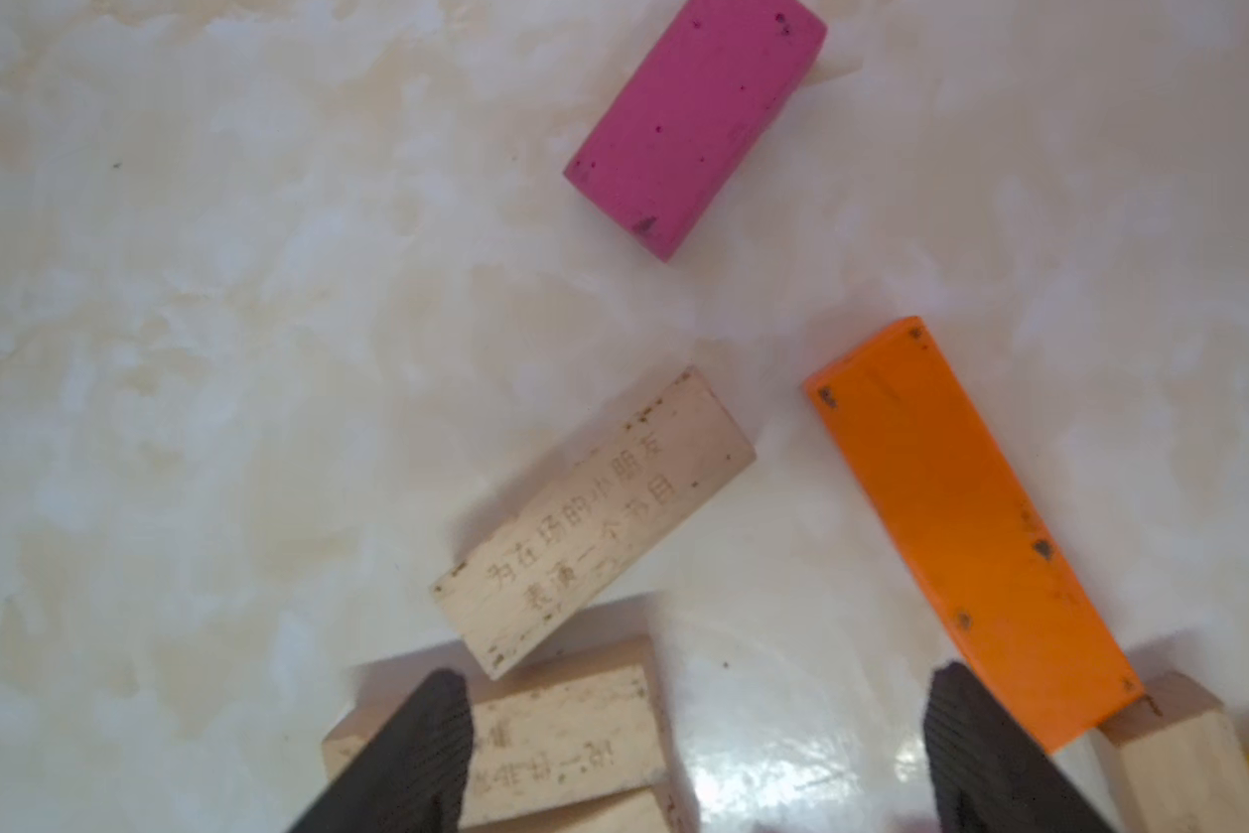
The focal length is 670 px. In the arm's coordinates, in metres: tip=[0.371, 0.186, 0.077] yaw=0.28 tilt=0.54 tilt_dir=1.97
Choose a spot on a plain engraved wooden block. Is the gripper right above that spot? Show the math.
Plain engraved wooden block: pixel (658, 467)
Going straight down, the gripper lands at: (710, 573)
Error right in the picture ≈ -0.011 m
Error up in the picture ≈ 0.025 m
Picture right, in the arm's axes = (cos(yaw), sin(yaw)) = (cos(0.28), sin(0.28)) = (0.961, 0.276)
Picture up, in the arm's axes = (-sin(yaw), cos(yaw)) = (-0.276, 0.961)
Move = error right * picture right + error up * picture up = -0.011 * (0.961, 0.276) + 0.025 * (-0.276, 0.961) = (-0.017, 0.021) m
Goal = tip + move = (0.371, 0.186) + (-0.017, 0.021) = (0.354, 0.207) m
Distance to move = sqrt((-0.017)^2 + 0.021^2) = 0.027 m
Lined up (within 0.02 m)? 0.027 >= 0.02, so no
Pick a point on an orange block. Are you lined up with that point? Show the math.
Orange block: pixel (976, 545)
Going straight down, the gripper lands at: (710, 573)
Error right in the picture ≈ 0.057 m
Error up in the picture ≈ 0.011 m
Picture right, in the arm's axes = (cos(yaw), sin(yaw)) = (cos(0.28), sin(0.28)) = (0.961, 0.276)
Picture up, in the arm's axes = (-sin(yaw), cos(yaw)) = (-0.276, 0.961)
Move = error right * picture right + error up * picture up = 0.057 * (0.961, 0.276) + 0.011 * (-0.276, 0.961) = (0.052, 0.026) m
Goal = tip + move = (0.371, 0.186) + (0.052, 0.026) = (0.423, 0.212) m
Distance to move = sqrt(0.052^2 + 0.026^2) = 0.058 m
Lined up (within 0.02 m)? 0.058 >= 0.02, so no
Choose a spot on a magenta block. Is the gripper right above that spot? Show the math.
Magenta block: pixel (725, 66)
Going straight down, the gripper lands at: (710, 573)
Error right in the picture ≈ 0.004 m
Error up in the picture ≈ 0.107 m
Picture right, in the arm's axes = (cos(yaw), sin(yaw)) = (cos(0.28), sin(0.28)) = (0.961, 0.276)
Picture up, in the arm's axes = (-sin(yaw), cos(yaw)) = (-0.276, 0.961)
Move = error right * picture right + error up * picture up = 0.004 * (0.961, 0.276) + 0.107 * (-0.276, 0.961) = (-0.026, 0.104) m
Goal = tip + move = (0.371, 0.186) + (-0.026, 0.104) = (0.345, 0.290) m
Distance to move = sqrt((-0.026)^2 + 0.104^2) = 0.107 m
Lined up (within 0.02 m)? 0.107 >= 0.02, so no
